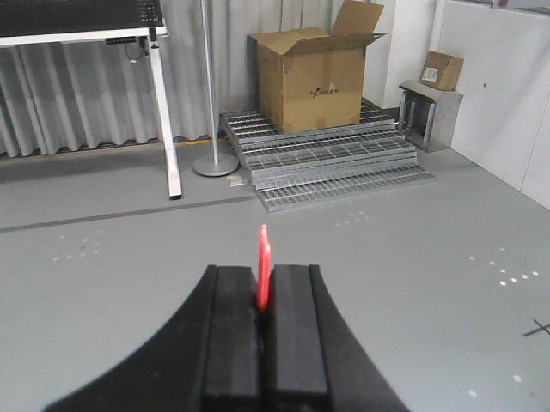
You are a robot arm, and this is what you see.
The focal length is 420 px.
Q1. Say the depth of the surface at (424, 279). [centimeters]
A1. around 157.9 centimeters

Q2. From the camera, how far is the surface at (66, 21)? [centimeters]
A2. around 170.4 centimeters

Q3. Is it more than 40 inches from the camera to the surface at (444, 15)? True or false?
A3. true

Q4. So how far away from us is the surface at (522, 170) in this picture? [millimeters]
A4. around 2143 millimeters

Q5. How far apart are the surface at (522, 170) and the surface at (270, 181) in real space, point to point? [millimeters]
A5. around 1264 millimeters

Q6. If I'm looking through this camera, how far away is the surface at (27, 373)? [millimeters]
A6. around 1238 millimeters

